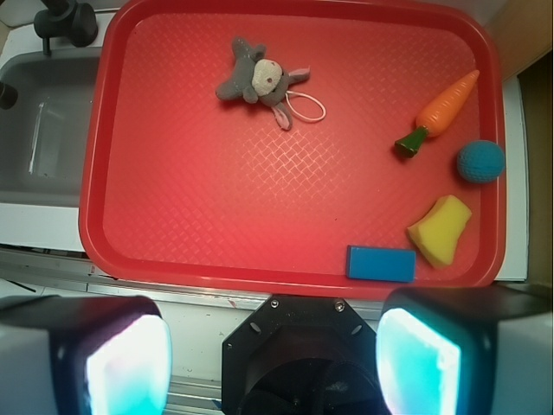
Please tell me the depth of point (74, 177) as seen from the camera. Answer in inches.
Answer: 11.1in, roughly.
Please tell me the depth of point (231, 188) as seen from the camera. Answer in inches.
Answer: 10.6in, roughly.
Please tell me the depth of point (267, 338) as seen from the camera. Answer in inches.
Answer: 9.5in, roughly.
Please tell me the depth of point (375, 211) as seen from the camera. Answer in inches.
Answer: 10.4in, roughly.
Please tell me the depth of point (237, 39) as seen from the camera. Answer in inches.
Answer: 10.0in, roughly.
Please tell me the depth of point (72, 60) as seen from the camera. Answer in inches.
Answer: 11.4in, roughly.
